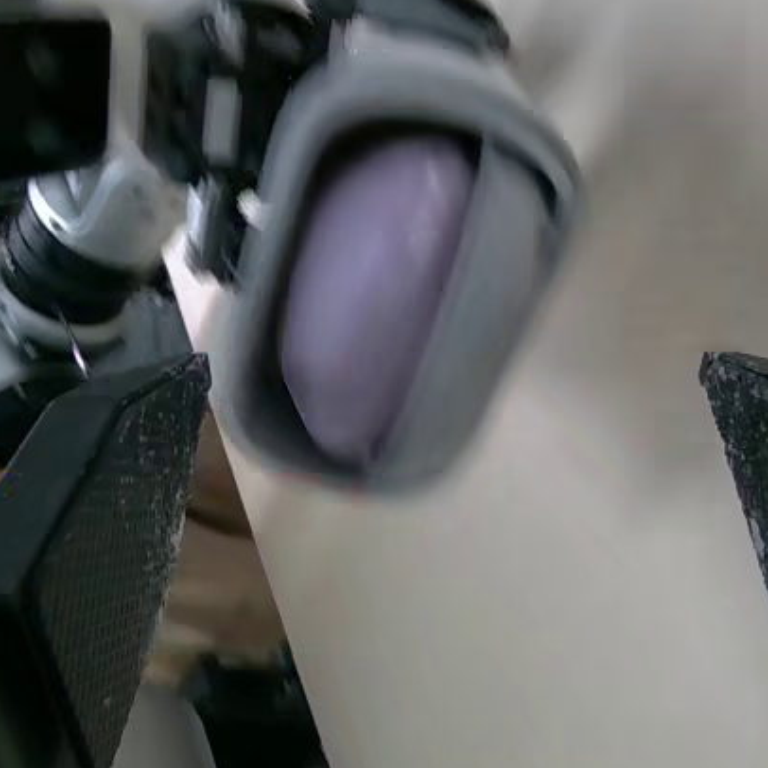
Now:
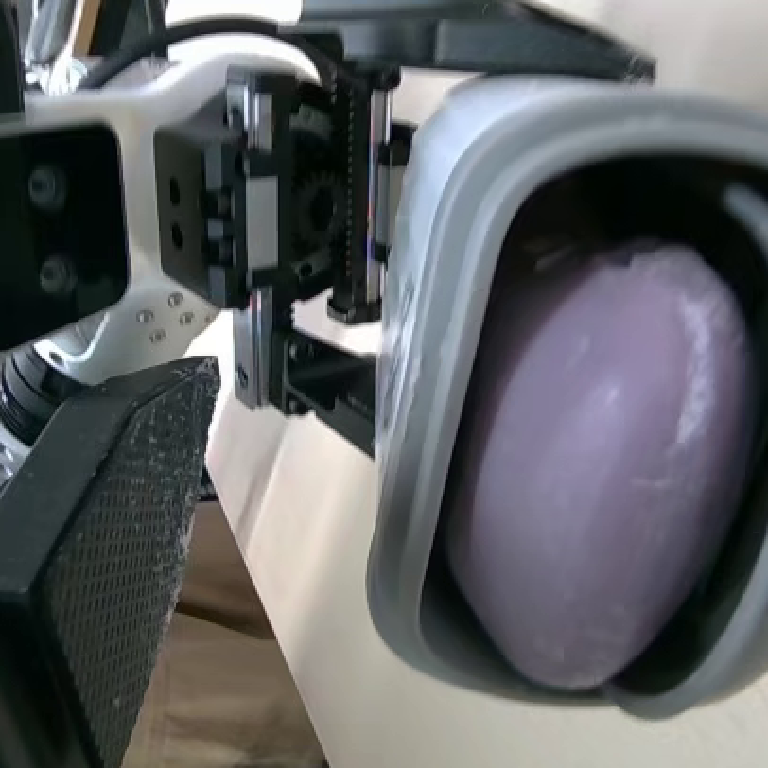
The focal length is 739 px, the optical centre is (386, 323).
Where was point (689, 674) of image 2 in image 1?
moved
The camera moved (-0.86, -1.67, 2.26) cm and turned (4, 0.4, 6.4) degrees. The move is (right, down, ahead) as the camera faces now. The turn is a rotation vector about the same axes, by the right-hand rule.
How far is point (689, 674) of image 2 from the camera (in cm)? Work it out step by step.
Match in image 1: it moved, so can't triangulate
Estimated depth ≈ 6.6 cm
